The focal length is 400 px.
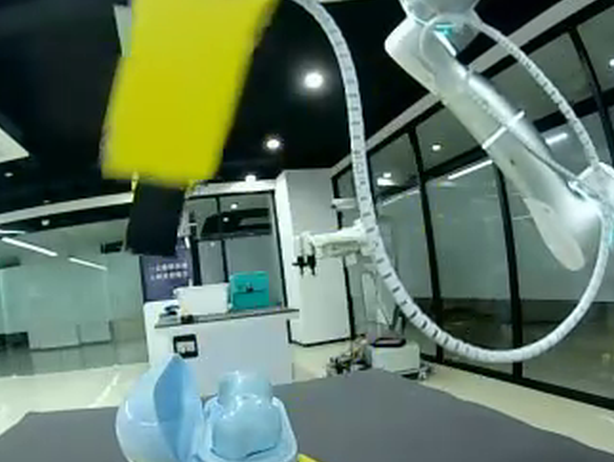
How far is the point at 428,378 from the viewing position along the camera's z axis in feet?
9.244

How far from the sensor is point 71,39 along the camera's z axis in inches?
92.18

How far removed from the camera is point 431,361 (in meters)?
3.330

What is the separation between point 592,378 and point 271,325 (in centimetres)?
212.5

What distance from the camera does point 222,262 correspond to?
4.912m

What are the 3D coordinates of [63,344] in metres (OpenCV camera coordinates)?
(-2.941, 1.283, 4.083)

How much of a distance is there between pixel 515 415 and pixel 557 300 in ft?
2.807

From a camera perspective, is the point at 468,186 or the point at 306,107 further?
the point at 306,107

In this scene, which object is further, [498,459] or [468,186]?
[468,186]

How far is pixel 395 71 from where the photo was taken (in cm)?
339.7

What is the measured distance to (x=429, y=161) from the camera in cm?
368.4

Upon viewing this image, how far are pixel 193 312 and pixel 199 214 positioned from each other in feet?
7.880

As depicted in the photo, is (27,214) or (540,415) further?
(27,214)

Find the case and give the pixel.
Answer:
(222, 451)

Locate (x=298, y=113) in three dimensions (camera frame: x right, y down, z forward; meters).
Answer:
(-0.067, -1.230, 4.080)

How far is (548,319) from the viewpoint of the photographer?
2.311 m

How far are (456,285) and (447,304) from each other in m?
0.209

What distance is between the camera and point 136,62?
0.067m
